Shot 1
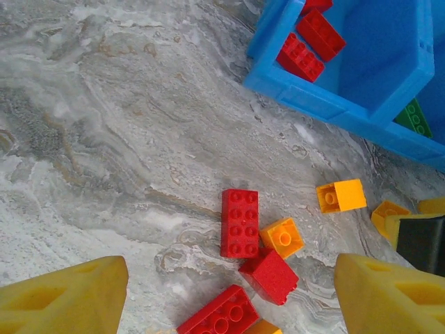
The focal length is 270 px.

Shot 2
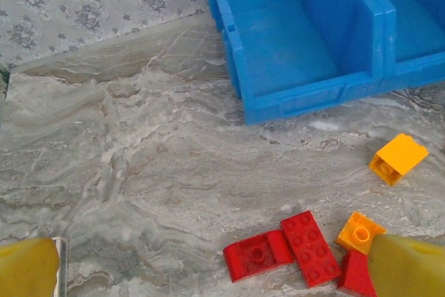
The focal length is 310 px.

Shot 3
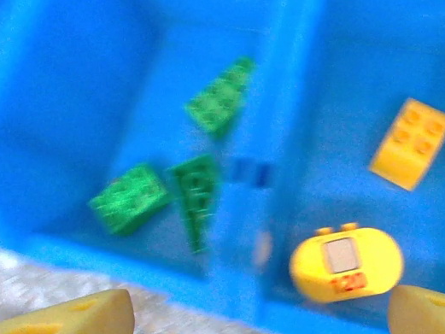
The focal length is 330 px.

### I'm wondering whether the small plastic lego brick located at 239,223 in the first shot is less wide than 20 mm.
no

